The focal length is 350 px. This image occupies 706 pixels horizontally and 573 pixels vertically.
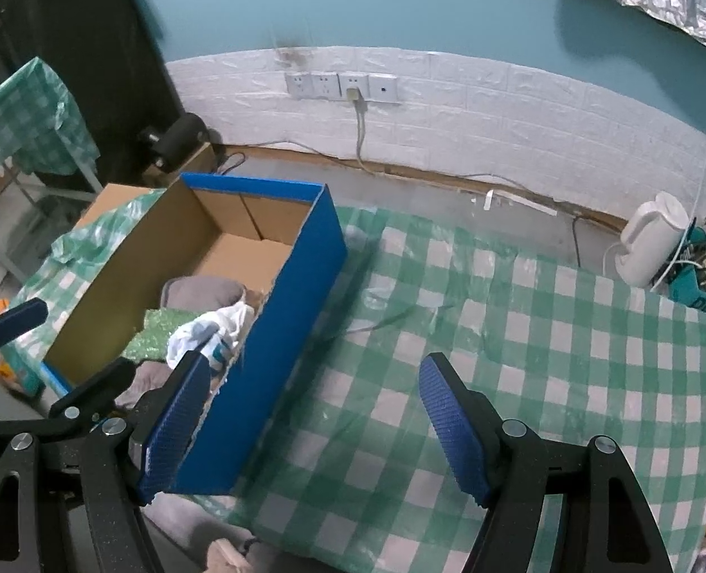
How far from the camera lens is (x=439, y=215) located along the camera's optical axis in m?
0.952

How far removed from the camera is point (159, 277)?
408mm

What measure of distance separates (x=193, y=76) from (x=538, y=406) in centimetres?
129.5

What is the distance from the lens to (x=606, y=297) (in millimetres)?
359

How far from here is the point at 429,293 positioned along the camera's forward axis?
393 millimetres

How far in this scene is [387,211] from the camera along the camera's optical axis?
0.452m

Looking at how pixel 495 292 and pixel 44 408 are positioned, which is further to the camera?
pixel 44 408

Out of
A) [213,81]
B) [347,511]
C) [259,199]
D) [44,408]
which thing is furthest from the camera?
[213,81]

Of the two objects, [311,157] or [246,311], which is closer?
[246,311]

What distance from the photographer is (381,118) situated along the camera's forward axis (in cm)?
90.3

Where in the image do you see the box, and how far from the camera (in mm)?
(283, 321), 298 mm

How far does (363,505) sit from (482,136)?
887 millimetres

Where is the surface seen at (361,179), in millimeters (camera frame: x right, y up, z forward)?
(30, 333, 1053)

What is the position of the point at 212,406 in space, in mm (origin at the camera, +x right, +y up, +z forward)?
(-96, -86, 219)

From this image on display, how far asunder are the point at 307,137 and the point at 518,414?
1009 millimetres

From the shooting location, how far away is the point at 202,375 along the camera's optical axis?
0.103 m

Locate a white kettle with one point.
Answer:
[652, 241]

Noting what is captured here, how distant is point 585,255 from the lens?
0.827 meters

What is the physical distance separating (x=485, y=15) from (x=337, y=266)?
67.0 centimetres
